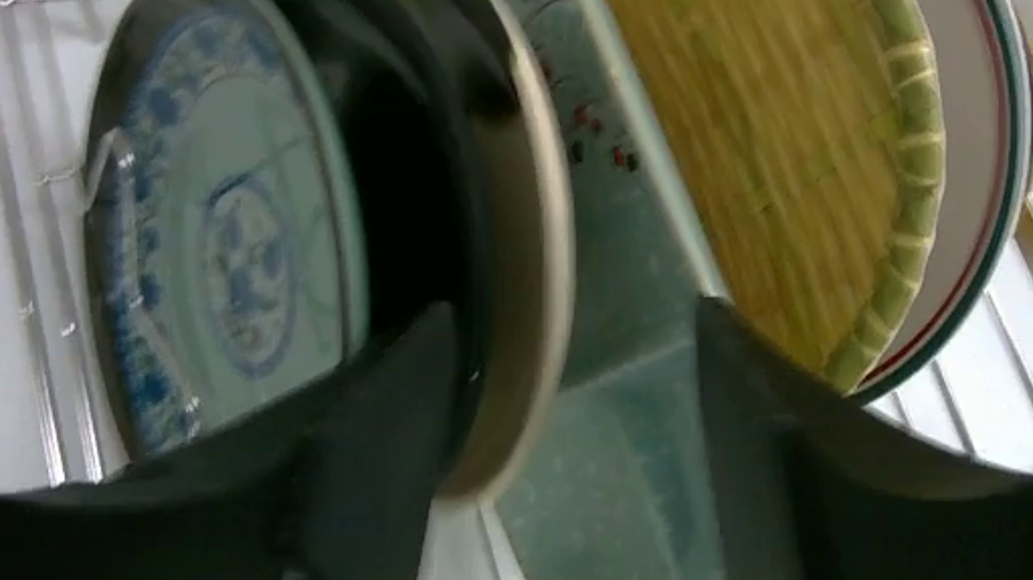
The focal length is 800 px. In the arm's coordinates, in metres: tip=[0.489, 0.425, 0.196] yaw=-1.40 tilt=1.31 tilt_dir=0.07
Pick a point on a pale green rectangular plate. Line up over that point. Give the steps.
Pale green rectangular plate: pixel (629, 393)
Spot straight below the gripper: (551, 339)
Error right in the picture ≈ 0.023 m
Error up in the picture ≈ -0.006 m
Picture right, in the arm's axes = (cos(yaw), sin(yaw)) = (cos(-1.40), sin(-1.40)) = (0.170, -0.985)
Picture up, in the arm's axes = (-sin(yaw), cos(yaw)) = (0.985, 0.170)
Move = error right × picture right + error up × picture up = 0.023 × (0.170, -0.985) + (-0.006) × (0.985, 0.170) = (-0.002, -0.024) m
Target = tip + move = (0.489, 0.425) + (-0.002, -0.024) = (0.487, 0.401) m
Length of the move = √((-0.002)² + (-0.024)²) = 0.024 m
Lined up before moving (within 0.02 m)? 0.024 ≥ 0.02, so no
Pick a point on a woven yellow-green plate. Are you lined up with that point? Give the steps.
Woven yellow-green plate: pixel (761, 79)
Spot straight below the gripper: (551, 339)
Error right in the picture ≈ 0.053 m
Error up in the picture ≈ 0.070 m
Picture right, in the arm's axes = (cos(yaw), sin(yaw)) = (cos(-1.40), sin(-1.40)) = (0.170, -0.985)
Picture up, in the arm's axes = (-sin(yaw), cos(yaw)) = (0.985, 0.170)
Move = error right × picture right + error up × picture up = 0.053 × (0.170, -0.985) + 0.070 × (0.985, 0.170) = (0.078, -0.040) m
Target = tip + move = (0.489, 0.425) + (0.078, -0.040) = (0.567, 0.385) m
Length of the move = √(0.078² + (-0.040)²) = 0.088 m
Lined up (within 0.02 m)? 0.088 ≥ 0.02, so no
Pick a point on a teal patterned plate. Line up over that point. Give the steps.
Teal patterned plate: pixel (207, 221)
Spot straight below the gripper: (551, 339)
Error right in the picture ≈ -0.078 m
Error up in the picture ≈ 0.045 m
Picture right, in the arm's axes = (cos(yaw), sin(yaw)) = (cos(-1.40), sin(-1.40)) = (0.170, -0.985)
Picture up, in the arm's axes = (-sin(yaw), cos(yaw)) = (0.985, 0.170)
Move = error right × picture right + error up × picture up = -0.078 × (0.170, -0.985) + 0.045 × (0.985, 0.170) = (0.031, 0.084) m
Target = tip + move = (0.489, 0.425) + (0.031, 0.084) = (0.520, 0.509) m
Length of the move = √(0.031² + 0.084²) = 0.090 m
Lined up before moving (within 0.02 m)? 0.090 ≥ 0.02, so no
